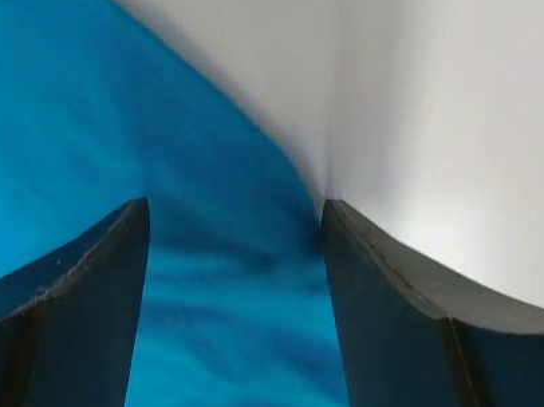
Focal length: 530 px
Q1. Depth of the spot at (393,6) from the viewer?
Options: 14.2 cm | 29.4 cm | 61.2 cm
A1. 14.2 cm

Q2. Along the viewing direction, how far away is the spot at (235,367)?
Options: 20.4 cm | 12.6 cm | 53.7 cm | 33.1 cm
A2. 20.4 cm

Q3. Say the depth of the spot at (194,139).
Options: 7.5 cm | 35.3 cm | 16.3 cm | 3.4 cm
A3. 16.3 cm

Q4. I want the one farther from the camera, the spot at (51,319) or the spot at (535,47).
Options: the spot at (51,319) | the spot at (535,47)
A4. the spot at (535,47)

Q5. I'd like to know the distance between the spot at (235,367) and the spot at (535,47).
Options: 5.7 cm | 14.9 cm | 9.2 cm | 3.5 cm
A5. 14.9 cm

Q6. Where along the depth axis is the spot at (236,8), counting from the camera?
Options: 52.5 cm | 27.7 cm | 14.6 cm | 7.7 cm
A6. 14.6 cm

